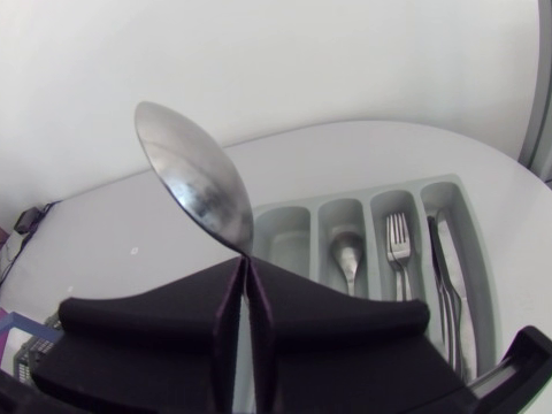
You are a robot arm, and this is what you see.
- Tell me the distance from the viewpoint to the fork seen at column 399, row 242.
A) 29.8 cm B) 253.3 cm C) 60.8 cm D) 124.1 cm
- A
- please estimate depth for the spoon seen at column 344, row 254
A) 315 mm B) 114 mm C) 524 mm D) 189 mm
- A
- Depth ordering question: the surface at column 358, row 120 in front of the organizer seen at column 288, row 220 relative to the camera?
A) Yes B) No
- B
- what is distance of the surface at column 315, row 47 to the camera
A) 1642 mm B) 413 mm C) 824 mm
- B
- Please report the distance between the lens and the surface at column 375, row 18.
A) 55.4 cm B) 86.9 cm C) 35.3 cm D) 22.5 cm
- C
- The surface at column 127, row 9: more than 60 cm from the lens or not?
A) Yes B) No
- B
